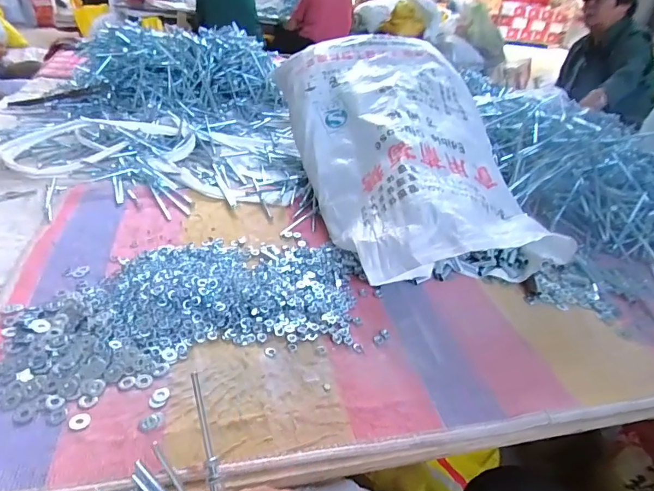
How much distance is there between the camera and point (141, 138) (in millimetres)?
1035

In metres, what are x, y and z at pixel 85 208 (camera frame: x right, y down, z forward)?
(-0.448, -0.069, 0.803)

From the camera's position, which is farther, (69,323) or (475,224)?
(475,224)

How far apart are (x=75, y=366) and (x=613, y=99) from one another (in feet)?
5.74

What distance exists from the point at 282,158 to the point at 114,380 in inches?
27.48

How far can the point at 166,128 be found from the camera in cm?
109.6

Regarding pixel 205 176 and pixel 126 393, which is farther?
pixel 205 176

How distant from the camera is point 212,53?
4.314ft

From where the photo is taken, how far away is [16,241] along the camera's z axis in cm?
70.0

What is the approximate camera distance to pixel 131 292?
0.60 metres

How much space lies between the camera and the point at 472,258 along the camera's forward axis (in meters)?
0.78

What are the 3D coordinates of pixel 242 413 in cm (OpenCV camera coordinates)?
(-9.5, 18.8, 48.5)

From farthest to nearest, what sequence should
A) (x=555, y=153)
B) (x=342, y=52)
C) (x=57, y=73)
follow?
(x=57, y=73) → (x=342, y=52) → (x=555, y=153)

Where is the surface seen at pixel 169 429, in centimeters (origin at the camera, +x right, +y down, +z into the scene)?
(-16.6, 19.4, 45.6)

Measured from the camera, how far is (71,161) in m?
0.95

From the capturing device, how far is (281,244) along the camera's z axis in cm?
78.1

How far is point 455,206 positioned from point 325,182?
0.889ft

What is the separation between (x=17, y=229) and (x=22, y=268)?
0.12 m

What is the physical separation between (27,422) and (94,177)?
579 mm

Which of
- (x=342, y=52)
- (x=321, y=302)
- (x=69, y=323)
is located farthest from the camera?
(x=342, y=52)

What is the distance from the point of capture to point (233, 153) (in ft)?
3.52

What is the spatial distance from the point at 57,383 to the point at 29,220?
15.68 inches
